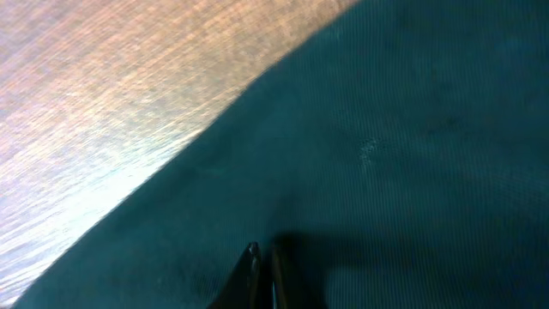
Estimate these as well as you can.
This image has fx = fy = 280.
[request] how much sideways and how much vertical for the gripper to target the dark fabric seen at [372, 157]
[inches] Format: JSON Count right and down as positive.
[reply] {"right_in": 1.4, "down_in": -1.1}
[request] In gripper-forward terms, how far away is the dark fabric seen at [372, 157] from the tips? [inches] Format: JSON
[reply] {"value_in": 0.8}
